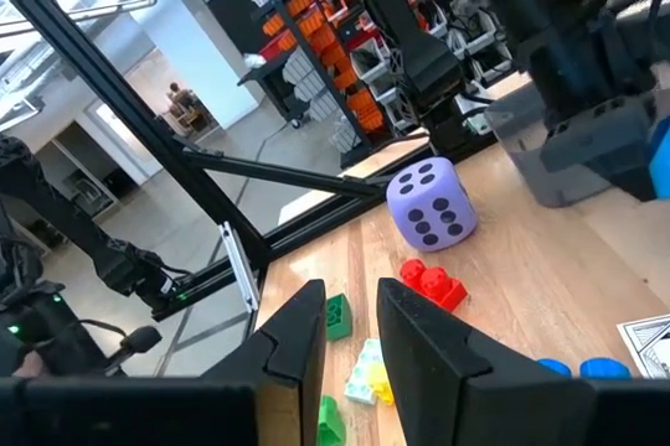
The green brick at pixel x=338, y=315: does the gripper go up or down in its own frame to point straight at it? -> down
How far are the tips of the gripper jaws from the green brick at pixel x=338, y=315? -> about 0.354 m
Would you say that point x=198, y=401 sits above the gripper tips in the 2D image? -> no
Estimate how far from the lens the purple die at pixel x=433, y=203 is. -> about 0.426 m
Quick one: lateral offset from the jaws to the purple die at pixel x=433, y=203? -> right: 0.119 m
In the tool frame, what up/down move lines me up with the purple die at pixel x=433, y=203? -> down: 0.073 m
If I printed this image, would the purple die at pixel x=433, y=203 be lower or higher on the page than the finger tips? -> higher
